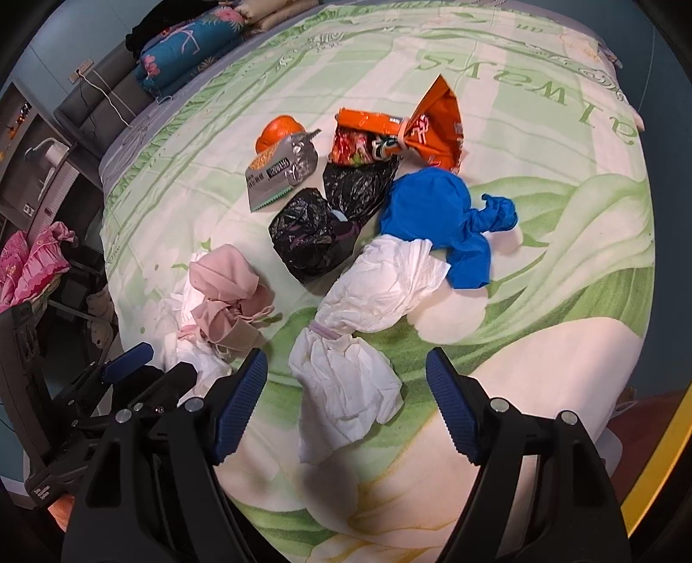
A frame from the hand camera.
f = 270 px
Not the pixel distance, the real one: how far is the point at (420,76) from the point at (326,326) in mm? 340 millimeters
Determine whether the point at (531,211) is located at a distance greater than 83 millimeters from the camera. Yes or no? yes
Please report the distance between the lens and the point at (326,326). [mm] 150 millimeters
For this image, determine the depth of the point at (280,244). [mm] 165 millimeters
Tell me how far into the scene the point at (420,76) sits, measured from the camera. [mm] 269 millimeters
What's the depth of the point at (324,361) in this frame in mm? 141 millimeters
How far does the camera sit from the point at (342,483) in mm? 127 millimeters
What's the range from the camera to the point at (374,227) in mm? 194 millimeters
